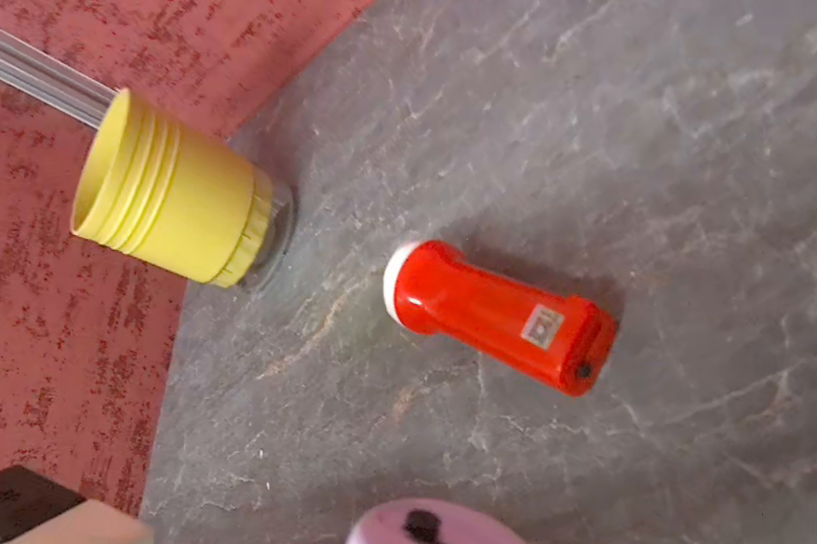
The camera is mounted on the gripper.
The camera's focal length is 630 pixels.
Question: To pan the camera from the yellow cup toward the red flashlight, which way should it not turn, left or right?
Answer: left

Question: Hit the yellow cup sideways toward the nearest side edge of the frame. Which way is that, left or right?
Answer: left

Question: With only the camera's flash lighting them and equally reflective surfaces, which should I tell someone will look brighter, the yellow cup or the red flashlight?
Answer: the red flashlight

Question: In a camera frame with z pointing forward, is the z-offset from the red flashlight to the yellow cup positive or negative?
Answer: positive

